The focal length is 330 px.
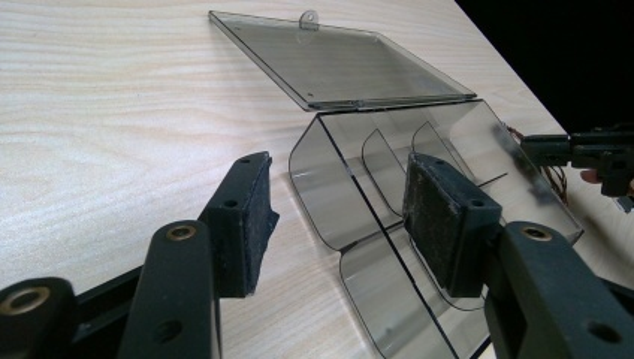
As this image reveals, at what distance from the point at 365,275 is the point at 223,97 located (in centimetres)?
12.9

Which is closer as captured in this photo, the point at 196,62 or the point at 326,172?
the point at 326,172

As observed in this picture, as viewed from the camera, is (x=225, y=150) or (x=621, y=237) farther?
(x=621, y=237)

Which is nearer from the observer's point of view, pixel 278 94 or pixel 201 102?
pixel 201 102

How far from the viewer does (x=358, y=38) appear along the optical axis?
31.1 centimetres

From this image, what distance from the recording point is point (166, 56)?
7.43 inches

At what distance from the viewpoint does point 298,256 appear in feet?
0.536

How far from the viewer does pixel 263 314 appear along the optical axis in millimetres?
141

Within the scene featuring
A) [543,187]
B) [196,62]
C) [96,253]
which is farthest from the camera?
[543,187]

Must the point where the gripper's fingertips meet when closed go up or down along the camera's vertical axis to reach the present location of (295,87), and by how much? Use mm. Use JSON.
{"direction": "up", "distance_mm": 50}

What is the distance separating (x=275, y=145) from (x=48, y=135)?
4.17 inches

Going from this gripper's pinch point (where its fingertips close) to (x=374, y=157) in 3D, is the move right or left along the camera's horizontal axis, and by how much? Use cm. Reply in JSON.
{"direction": "right", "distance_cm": 3.0}

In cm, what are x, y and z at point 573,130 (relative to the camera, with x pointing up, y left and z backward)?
(7.9, -41.5, -52.0)

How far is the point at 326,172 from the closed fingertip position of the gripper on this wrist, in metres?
0.045

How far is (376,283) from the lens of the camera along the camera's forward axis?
0.145 metres

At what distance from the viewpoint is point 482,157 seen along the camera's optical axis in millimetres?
272

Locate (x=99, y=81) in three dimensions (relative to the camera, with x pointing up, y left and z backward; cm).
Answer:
(4.9, 10.8, -16.0)

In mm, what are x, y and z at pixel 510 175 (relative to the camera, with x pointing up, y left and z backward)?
(3, -154, -257)

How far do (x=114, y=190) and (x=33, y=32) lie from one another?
94mm

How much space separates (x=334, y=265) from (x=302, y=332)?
0.038m

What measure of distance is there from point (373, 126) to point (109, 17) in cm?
16.7

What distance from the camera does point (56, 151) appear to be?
0.440ft

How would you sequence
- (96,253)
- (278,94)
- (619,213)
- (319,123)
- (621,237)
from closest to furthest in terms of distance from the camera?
(96,253), (319,123), (278,94), (621,237), (619,213)

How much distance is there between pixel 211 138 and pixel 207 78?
45mm

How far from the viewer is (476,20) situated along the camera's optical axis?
57.3cm

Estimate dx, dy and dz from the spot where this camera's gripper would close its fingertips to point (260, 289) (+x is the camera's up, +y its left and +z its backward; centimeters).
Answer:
(-4.7, 3.5, -3.4)

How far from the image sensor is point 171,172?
0.154 m
